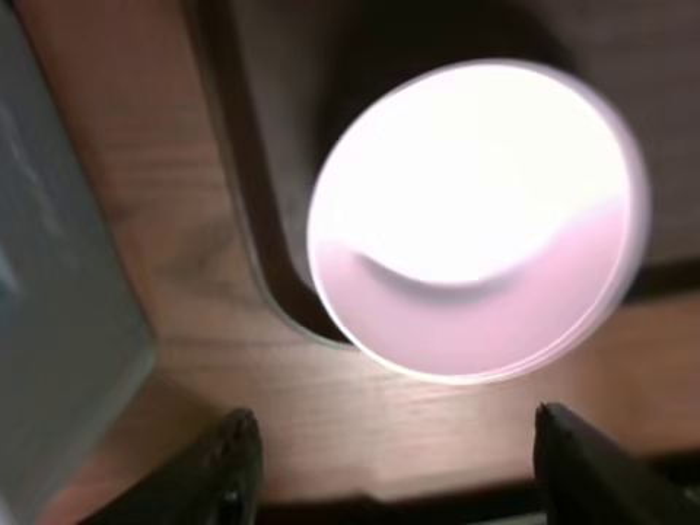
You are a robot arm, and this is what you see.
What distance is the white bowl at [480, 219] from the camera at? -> approx. 20.1cm
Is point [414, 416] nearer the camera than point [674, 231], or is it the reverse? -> point [674, 231]
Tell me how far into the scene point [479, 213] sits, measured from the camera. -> approx. 20.0cm
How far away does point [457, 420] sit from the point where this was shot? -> approx. 25.7cm
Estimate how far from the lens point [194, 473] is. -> approx. 6.8cm
